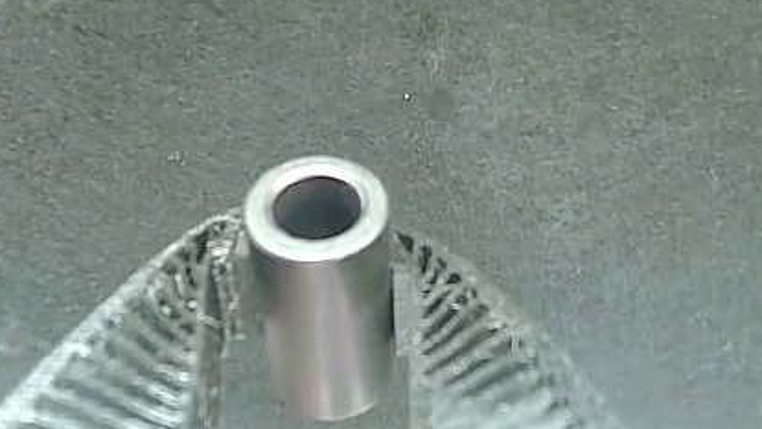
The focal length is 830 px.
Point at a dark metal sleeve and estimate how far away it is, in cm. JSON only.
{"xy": [323, 315], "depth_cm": 11.7}
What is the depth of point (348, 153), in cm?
24.0
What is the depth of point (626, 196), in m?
0.234
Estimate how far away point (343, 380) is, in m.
0.127
